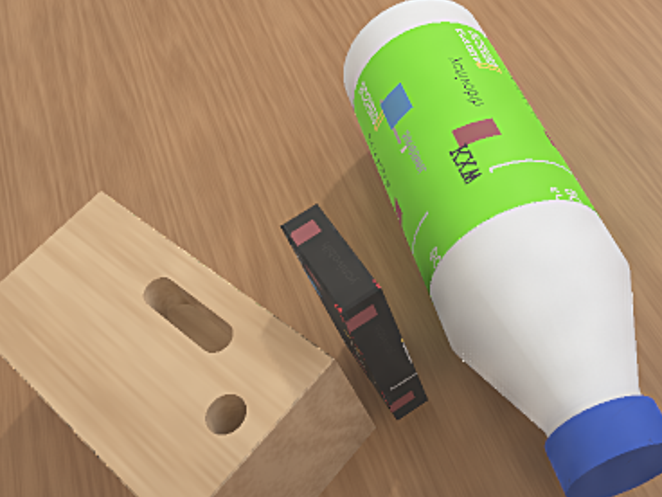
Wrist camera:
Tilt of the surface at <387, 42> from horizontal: 20°
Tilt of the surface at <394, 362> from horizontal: 90°
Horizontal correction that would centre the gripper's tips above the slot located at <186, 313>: 104 millimeters
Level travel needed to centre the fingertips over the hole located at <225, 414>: 68 millimeters
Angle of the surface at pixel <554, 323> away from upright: 66°
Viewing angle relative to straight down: 39°
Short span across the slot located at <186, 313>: 10 millimeters
